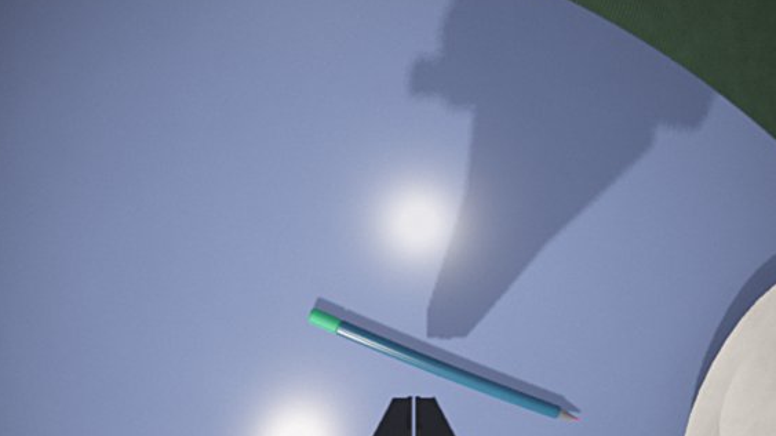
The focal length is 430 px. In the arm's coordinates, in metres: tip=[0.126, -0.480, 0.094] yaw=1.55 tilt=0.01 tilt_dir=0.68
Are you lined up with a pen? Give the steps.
Pen: at (436, 366)
Spot straight below the gripper: (413, 377)
Error right in the picture ≈ 0.011 m
Error up in the picture ≈ 0.009 m
Picture right, in the arm's axes = (cos(yaw), sin(yaw)) = (cos(1.55), sin(1.55)) = (0.021, 1.000)
Picture up, in the arm's axes = (-sin(yaw), cos(yaw)) = (-1.000, 0.021)
Move = error right × picture right + error up × picture up = 0.011 × (0.021, 1.000) + 0.009 × (-1.000, 0.021) = (-0.009, 0.011) m
New position = tip + move = (0.126, -0.480) + (-0.009, 0.011) = (0.117, -0.469) m
Length of the move = √((-0.009)² + 0.011²) = 0.014 m
Lined up (within 0.02 m)? 0.014 < 0.02, so yes
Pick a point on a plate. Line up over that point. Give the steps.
Plate: at (769, 392)
Spot straight below the gripper: (413, 377)
Error right in the picture ≈ 0.234 m
Error up in the picture ≈ -0.027 m
Picture right, in the arm's axes = (cos(yaw), sin(yaw)) = (cos(1.55), sin(1.55)) = (0.021, 1.000)
Picture up, in the arm's axes = (-sin(yaw), cos(yaw)) = (-1.000, 0.021)
Move = error right × picture right + error up × picture up = 0.234 × (0.021, 1.000) + (-0.027) × (-1.000, 0.021) = (0.032, 0.233) m
New position = tip + move = (0.126, -0.480) + (0.032, 0.233) = (0.158, -0.247) m
Length of the move = √(0.032² + 0.233²) = 0.235 m
Lined up before moving (within 0.02 m)? 0.235 ≥ 0.02, so no
